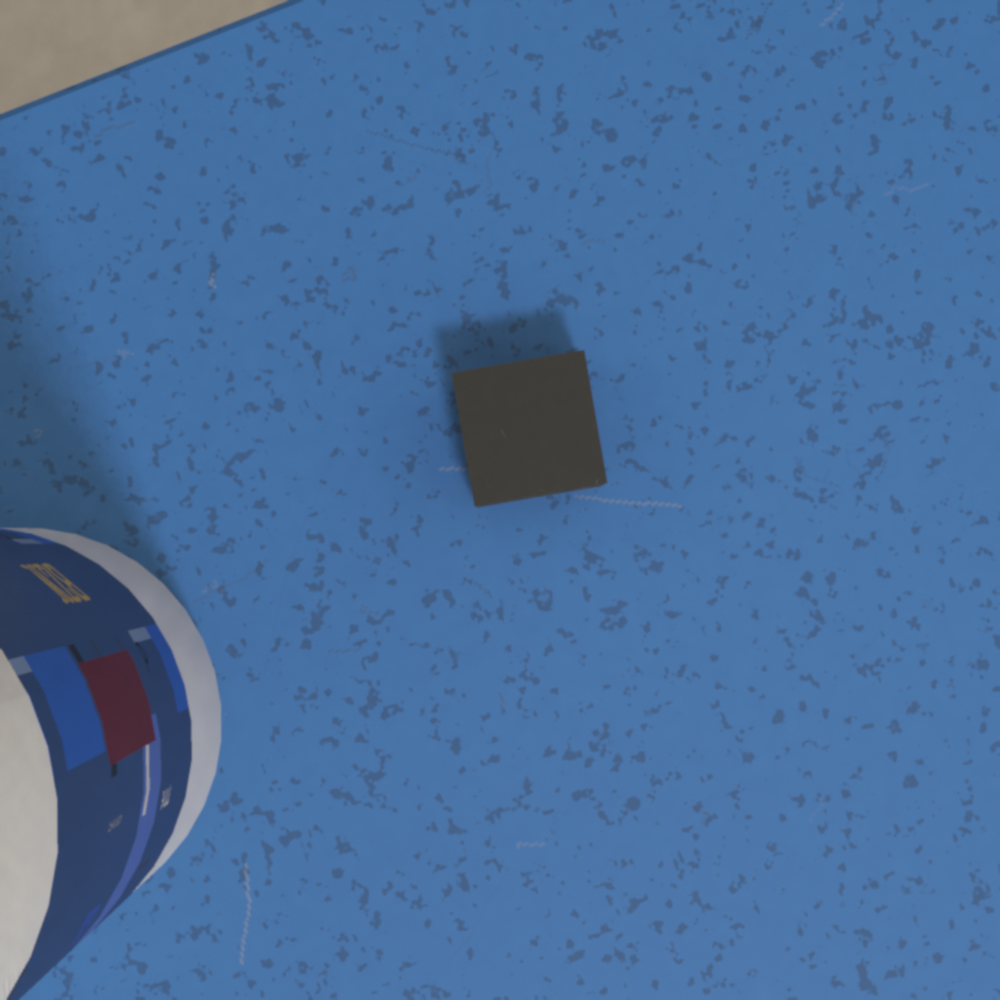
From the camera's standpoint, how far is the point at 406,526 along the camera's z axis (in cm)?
43.1

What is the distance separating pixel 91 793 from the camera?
297mm

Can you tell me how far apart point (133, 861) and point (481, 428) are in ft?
0.381

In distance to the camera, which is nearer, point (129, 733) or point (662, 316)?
point (129, 733)

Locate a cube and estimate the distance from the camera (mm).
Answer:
(529,428), 403 mm

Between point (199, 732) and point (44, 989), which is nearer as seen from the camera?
point (199, 732)

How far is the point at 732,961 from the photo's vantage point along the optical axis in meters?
0.428

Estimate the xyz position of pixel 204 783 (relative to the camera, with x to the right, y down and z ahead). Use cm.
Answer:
(-6.4, 6.1, 41.5)

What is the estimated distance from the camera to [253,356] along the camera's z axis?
432 mm

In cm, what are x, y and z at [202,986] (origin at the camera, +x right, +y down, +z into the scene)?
(-6.7, 10.9, 42.9)

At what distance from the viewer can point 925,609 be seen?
0.430 m

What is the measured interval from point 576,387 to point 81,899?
0.156 metres

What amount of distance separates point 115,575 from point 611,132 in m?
0.148

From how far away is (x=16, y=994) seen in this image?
28.5 centimetres

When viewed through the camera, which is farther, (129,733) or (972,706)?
(972,706)

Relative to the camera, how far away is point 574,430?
40.2 cm

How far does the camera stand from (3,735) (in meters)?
0.256

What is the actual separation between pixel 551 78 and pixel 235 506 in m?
0.120
